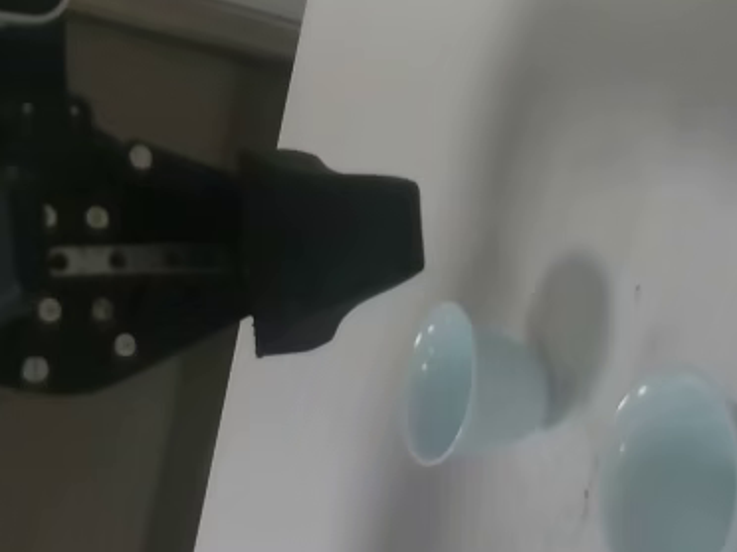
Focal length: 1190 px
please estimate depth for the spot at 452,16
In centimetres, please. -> 55.6 cm
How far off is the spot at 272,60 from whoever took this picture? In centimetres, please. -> 99.1 cm
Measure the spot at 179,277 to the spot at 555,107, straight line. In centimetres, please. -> 22.5 cm
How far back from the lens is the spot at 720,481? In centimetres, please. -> 29.5 cm
